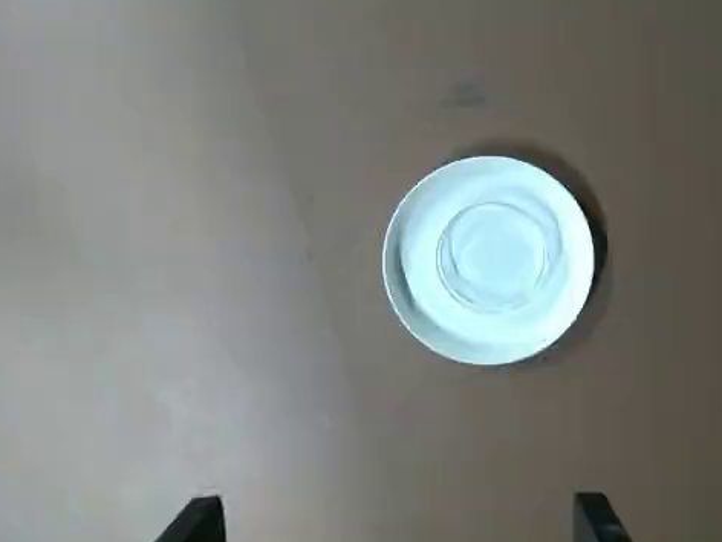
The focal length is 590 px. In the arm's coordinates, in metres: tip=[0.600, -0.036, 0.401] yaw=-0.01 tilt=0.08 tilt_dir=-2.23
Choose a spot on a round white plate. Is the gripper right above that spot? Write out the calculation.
Round white plate: pixel (488, 257)
Spot straight below the gripper: (452, 273)
Gap right in the image ≈ 0.034 m
Gap up in the image ≈ 0.014 m
Image right, in the arm's axes = (cos(yaw), sin(yaw)) = (cos(-0.01), sin(-0.01)) = (1.000, -0.010)
Image up, in the arm's axes = (-sin(yaw), cos(yaw)) = (0.010, 1.000)
Move = gap right * image right + gap up * image up = 0.034 * (1.000, -0.010) + 0.014 * (0.010, 1.000) = (0.034, 0.014) m
New position = tip + move = (0.600, -0.036) + (0.034, 0.014) = (0.634, -0.022) m
Length of the move = sqrt(0.034^2 + 0.014^2) = 0.037 m
Lined up (within 0.02 m)? 0.037 >= 0.02, so no
